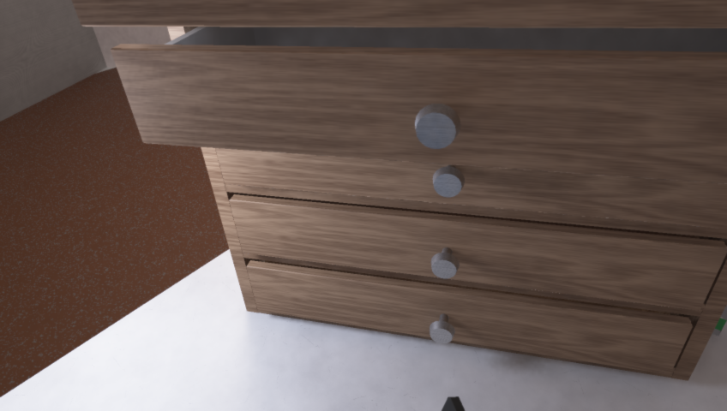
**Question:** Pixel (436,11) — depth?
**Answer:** roughly 26.2 centimeters

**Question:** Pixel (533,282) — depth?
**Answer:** roughly 48.7 centimeters

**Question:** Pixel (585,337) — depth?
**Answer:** roughly 51.2 centimeters

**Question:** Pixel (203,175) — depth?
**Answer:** roughly 275.5 centimeters

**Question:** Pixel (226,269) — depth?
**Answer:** roughly 72.4 centimeters

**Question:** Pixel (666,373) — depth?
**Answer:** roughly 51.1 centimeters

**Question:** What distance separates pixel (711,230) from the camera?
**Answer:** roughly 42.3 centimeters

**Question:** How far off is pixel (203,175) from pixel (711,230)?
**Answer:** roughly 263.4 centimeters

